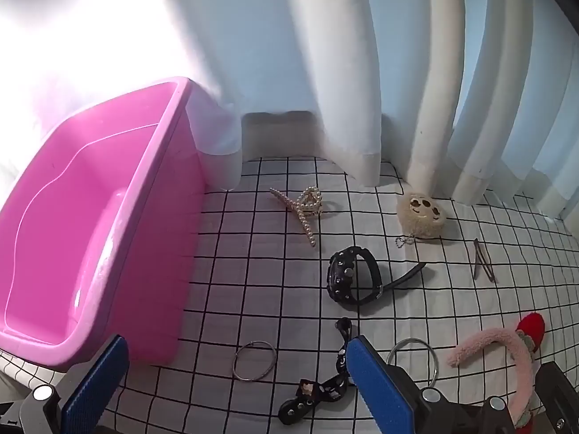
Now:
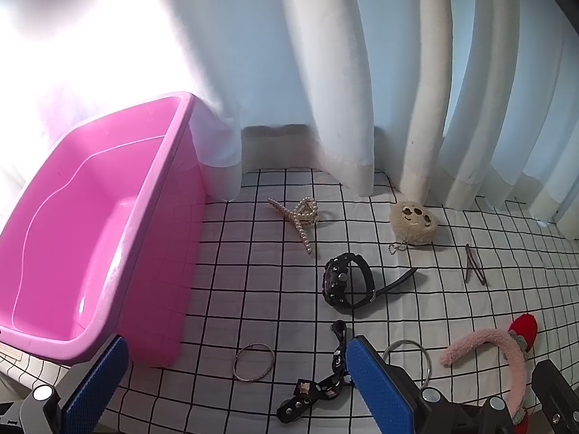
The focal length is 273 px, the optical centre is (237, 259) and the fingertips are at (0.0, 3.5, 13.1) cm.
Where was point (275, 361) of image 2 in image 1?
[277, 360]
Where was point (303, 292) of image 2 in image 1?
[307, 286]
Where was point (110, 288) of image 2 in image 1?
[97, 286]
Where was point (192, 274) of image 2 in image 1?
[190, 267]
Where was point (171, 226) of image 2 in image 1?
[166, 218]
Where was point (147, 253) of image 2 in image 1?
[140, 246]
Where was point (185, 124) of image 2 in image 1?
[181, 110]
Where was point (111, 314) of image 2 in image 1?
[99, 313]
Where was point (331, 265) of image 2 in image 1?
[336, 258]
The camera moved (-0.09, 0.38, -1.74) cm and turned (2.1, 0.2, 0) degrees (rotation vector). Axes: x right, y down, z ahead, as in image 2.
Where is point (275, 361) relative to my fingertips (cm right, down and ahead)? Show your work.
In image 1: (277, 360)
Lens distortion: small
Without the rotation = (277, 360) rotated by (-2.1, -0.2, 0) degrees = (277, 371)
Shift in y = 371 - 361 = 10 px
Pixels from centre = 371 - 259 = 112 px
Depth = (focal length · move down - pixels from centre · move ahead) / shift = (273 · 0.38 - 112 · (-1.74)) / 10 = (103.74 - (-194.88)) / 10 = 298.62 / 10 = 29.9 cm
Right of the camera ≈ 4.4 cm
Down from the camera ≈ 11.8 cm
Offset = (right, down, depth) - fingertips = (4.4, 11.8, 29.9) - (0.0, 3.5, 13.1) = (4.4, 8.3, 16.8) cm
Between the fingers? no
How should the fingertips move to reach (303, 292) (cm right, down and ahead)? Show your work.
In image 1: (307, 286)
Lens distortion: small
Without the rotation = (307, 286) rotated by (-2.1, -0.2, 0) degrees = (306, 296)
Shift in y = 296 - 292 = 4 px, too small to triangulate
Depth by eye ≈ 33.9 cm
Right of the camera ≈ 8.4 cm
Down from the camera ≈ 4.1 cm
Offset = (right, down, depth) - fingertips = (8.4, 4.1, 33.9) - (0.0, 3.5, 13.1) = (8.4, 0.6, 20.8) cm
Between the fingers? no
